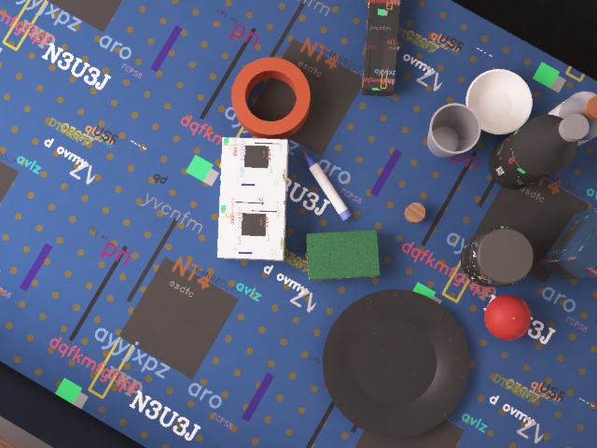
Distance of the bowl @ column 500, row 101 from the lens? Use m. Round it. 1.3 metres
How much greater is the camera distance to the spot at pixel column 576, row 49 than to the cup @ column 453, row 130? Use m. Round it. 0.5 metres
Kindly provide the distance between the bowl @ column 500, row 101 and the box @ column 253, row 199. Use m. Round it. 0.4 metres
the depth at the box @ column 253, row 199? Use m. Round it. 1.2 metres
